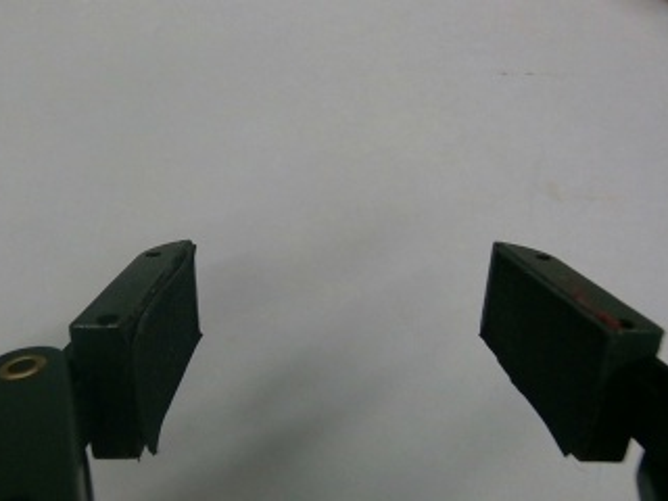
Does the point at (575, 349) fall at a range of less than 0.05 metres from the camera?
(A) No
(B) Yes
Answer:
A
Checking: how far is the point at (216, 370) from my camera right now?
(A) 0.335 metres
(B) 0.211 metres
(C) 0.132 metres
Answer:
C
I need the depth offset of the point at (199, 236) relative to the point at (115, 335), please.
(A) 0.058 metres
(B) 0.024 metres
(C) 0.037 metres
(D) 0.090 metres
Answer:
D
